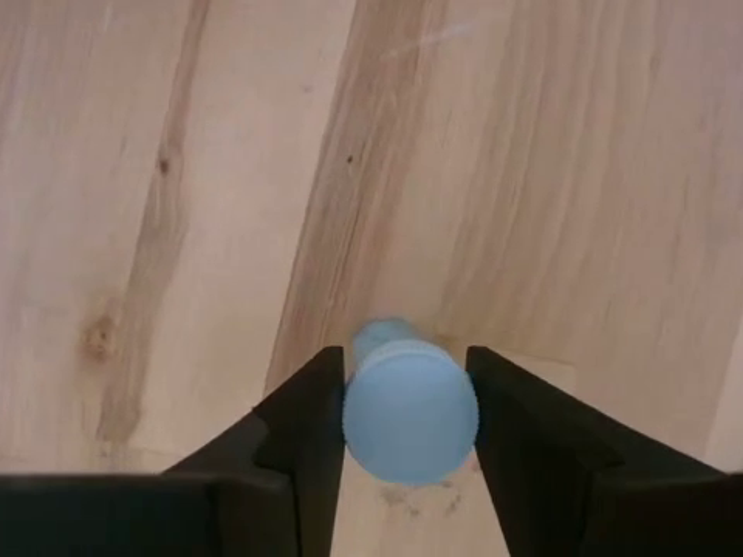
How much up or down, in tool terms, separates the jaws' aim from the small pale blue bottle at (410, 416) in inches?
down 0.1in

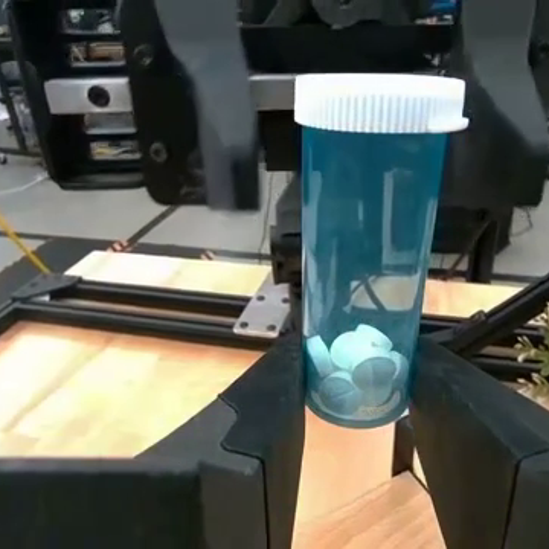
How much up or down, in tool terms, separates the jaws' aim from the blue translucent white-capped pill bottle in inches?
up 1.1in

